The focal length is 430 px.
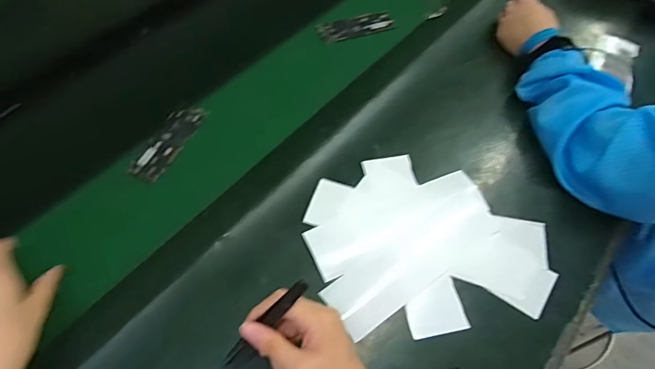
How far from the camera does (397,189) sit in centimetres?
53.3

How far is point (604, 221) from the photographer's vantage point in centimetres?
51.4

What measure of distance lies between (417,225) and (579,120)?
230 millimetres

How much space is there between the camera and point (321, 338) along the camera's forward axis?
0.343 meters

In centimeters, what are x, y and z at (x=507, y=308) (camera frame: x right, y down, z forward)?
(19.1, 13.2, 46.3)

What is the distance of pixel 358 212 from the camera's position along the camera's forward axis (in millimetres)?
515

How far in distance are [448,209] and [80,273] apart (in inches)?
16.01

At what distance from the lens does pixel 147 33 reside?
2.154ft

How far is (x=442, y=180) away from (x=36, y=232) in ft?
1.476

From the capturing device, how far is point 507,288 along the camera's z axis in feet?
1.555

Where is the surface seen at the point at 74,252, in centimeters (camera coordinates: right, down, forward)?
(-25.9, 6.9, 44.5)

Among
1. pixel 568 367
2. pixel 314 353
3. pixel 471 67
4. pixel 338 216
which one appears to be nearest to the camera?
pixel 314 353

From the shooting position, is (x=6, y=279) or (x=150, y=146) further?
(x=150, y=146)

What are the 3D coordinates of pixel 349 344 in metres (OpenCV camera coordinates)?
(0.018, 0.135, 0.367)

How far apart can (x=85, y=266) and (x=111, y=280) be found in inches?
1.14

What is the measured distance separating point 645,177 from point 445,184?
205 mm

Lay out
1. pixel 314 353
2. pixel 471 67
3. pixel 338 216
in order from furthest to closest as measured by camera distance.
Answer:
pixel 471 67, pixel 338 216, pixel 314 353

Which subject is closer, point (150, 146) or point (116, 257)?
point (116, 257)

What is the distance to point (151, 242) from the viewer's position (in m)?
0.484

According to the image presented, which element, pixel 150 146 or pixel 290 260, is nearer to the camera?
pixel 290 260

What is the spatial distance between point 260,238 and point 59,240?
0.202 metres

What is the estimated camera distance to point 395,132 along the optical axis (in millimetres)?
564

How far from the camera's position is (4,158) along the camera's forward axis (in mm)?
542
